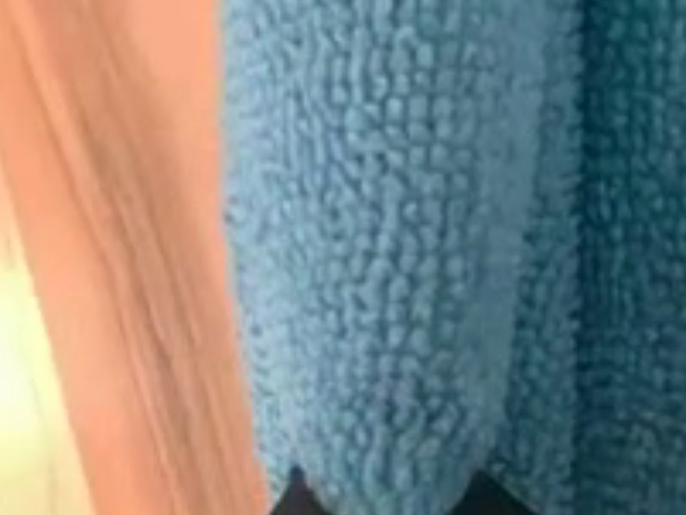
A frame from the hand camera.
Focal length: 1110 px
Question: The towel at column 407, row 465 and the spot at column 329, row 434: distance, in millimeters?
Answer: 7 mm

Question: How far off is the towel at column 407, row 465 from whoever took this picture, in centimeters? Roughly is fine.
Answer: 9 cm

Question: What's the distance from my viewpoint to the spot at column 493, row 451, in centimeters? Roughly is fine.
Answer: 10 cm

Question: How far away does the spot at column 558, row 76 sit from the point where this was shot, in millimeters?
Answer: 110 mm

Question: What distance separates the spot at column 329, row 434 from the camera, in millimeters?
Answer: 93 mm

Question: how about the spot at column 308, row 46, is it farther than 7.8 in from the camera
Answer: no

